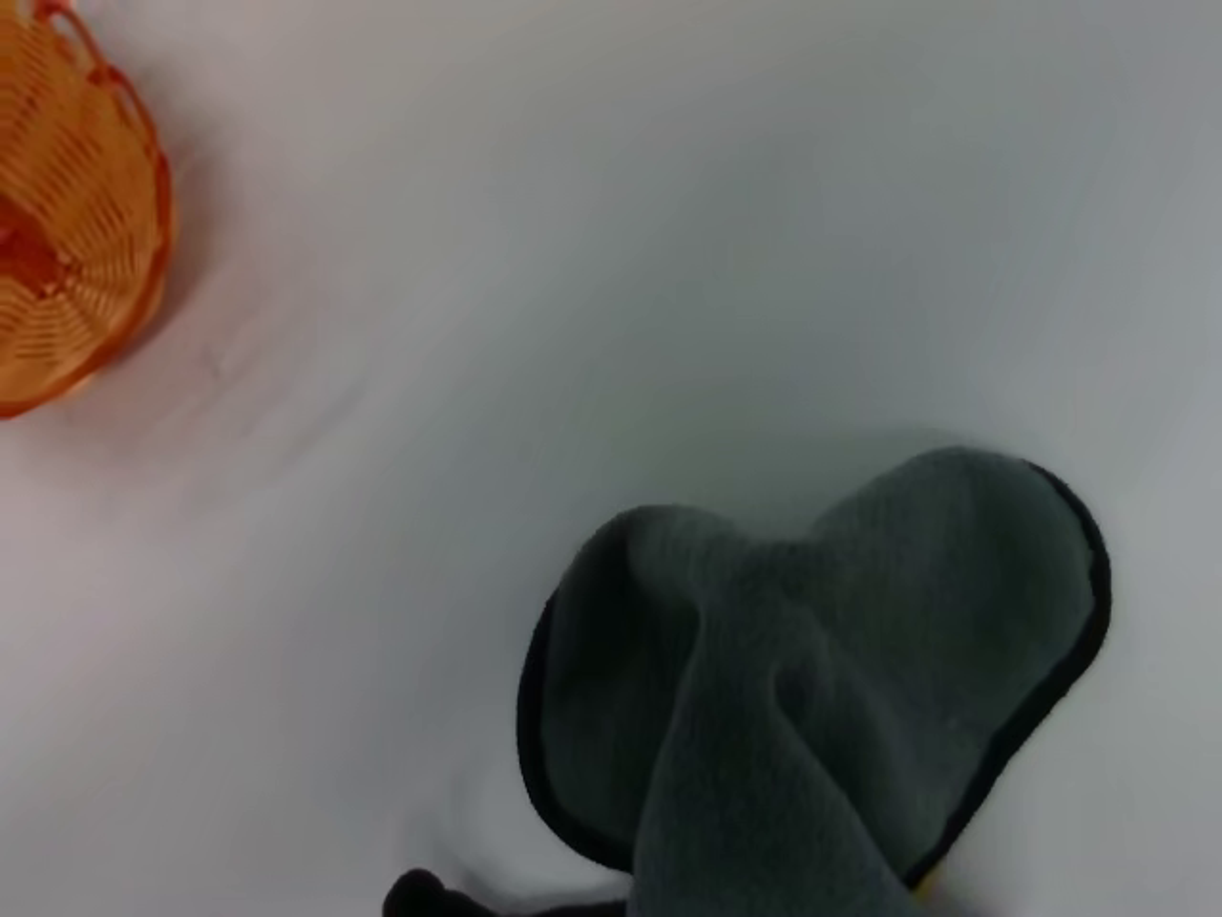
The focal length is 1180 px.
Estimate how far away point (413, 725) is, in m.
0.35
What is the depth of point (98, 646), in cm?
35.8
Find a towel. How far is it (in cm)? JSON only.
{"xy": [800, 707], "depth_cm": 24.5}
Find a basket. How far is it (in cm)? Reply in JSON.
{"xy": [67, 213], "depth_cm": 34.8}
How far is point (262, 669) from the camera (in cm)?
35.6
